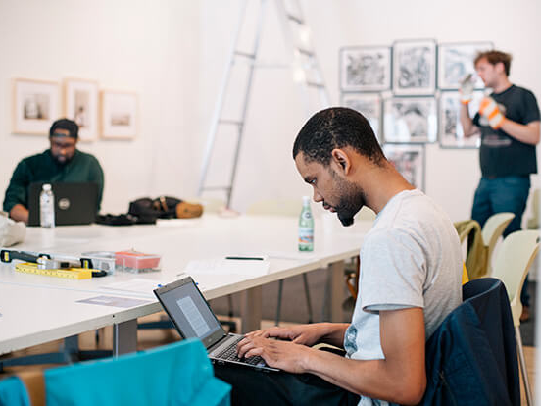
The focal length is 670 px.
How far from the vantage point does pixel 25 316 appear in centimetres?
167

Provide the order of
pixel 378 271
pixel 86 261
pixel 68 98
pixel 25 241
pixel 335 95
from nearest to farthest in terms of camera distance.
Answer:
pixel 378 271 < pixel 86 261 < pixel 25 241 < pixel 68 98 < pixel 335 95

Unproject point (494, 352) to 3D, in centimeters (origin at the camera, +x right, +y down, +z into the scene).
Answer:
(48, 32, 144)

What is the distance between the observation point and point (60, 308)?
5.79 ft

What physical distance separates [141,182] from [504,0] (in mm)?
3620

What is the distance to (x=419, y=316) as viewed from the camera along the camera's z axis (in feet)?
4.45

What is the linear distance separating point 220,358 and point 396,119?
4885 mm

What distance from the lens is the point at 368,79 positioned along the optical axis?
6328 mm

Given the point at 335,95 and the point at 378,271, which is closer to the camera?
the point at 378,271

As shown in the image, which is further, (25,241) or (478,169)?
(478,169)

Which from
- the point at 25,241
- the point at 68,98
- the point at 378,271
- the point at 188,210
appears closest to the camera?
the point at 378,271

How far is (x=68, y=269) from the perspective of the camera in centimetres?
227

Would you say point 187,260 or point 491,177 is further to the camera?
point 491,177

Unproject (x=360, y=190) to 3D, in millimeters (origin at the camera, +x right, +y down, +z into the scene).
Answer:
(210, -29, 1579)

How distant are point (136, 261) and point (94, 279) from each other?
6.5 inches

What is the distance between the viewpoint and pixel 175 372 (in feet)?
3.67

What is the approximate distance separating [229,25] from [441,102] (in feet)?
7.59

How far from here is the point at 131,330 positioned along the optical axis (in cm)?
180

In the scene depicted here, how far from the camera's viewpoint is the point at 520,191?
15.0ft

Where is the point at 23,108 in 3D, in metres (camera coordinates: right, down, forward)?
(-1.82, -0.70, 5.01)

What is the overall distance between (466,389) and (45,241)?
222 cm

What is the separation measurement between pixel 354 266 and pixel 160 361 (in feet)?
10.4

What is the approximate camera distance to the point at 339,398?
1547 millimetres
